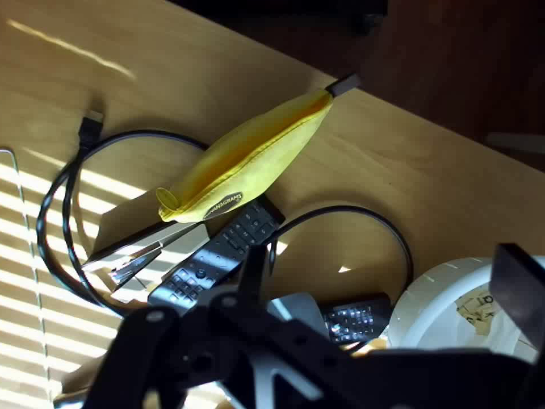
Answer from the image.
[INFO] depth of the purse at (x=256, y=153): 414 millimeters
[INFO] 3D dist the black remote at (x=210, y=261) to the purse at (x=256, y=153): 145 millimeters
[INFO] lens-to-black remote at (x=210, y=261) distance: 483 millimeters
[INFO] the spot at pixel (x=416, y=290) or the spot at pixel (x=112, y=354) in front: The spot at pixel (x=112, y=354)
[INFO] excess range of the spot at pixel (x=36, y=175) relative to the spot at pixel (x=384, y=391): 402 millimeters
[INFO] the spot at pixel (x=438, y=48) camera distance: 1194 millimeters
[INFO] Euclidean the spot at pixel (x=112, y=354)–the spot at pixel (x=384, y=391): 60 millimeters
